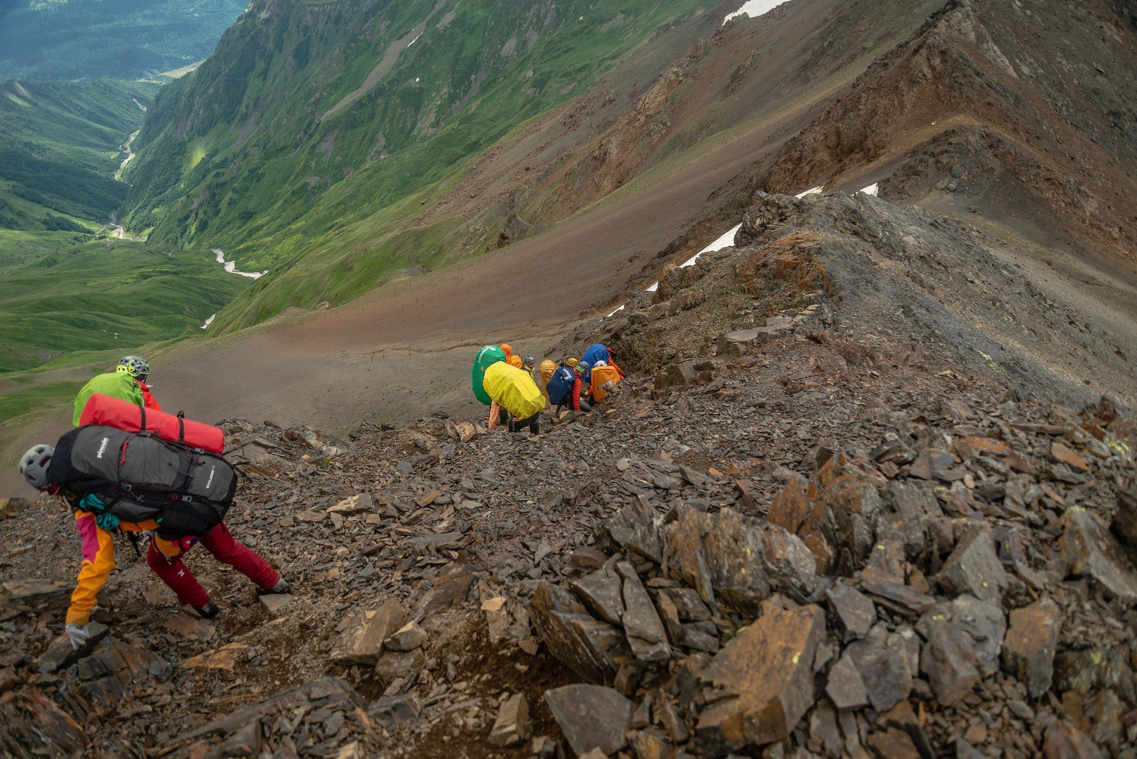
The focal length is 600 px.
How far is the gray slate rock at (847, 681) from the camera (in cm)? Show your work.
Opposite edges: (844, 653), (866, 705)
Actual size ≈ 33.7 cm
Apparent size = √((866 - 844)² + (705 - 653)²) = 56 px
Depth = focal length × actual size / apparent size = 600 × 33.7 / 56 = 361.1 cm
